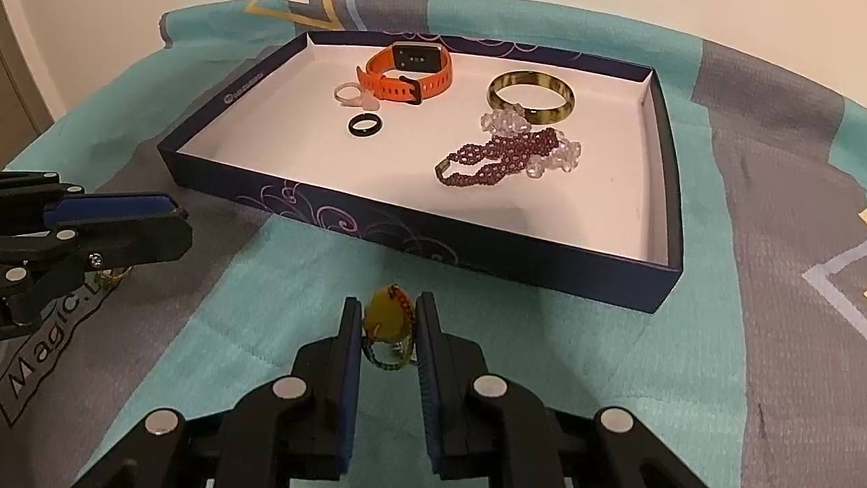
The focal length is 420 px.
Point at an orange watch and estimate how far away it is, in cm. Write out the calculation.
Location: (399, 57)
Endpoints: (357, 73), (452, 73)
Size in the image = 452 - 357 = 95 px
Real size: about 7.0 cm
Depth = focal length * real size / size in the image = 420 * 7.0 / 95 = 30.9 cm
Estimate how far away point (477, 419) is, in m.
0.072
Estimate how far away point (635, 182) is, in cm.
20.7
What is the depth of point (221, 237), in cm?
21.9
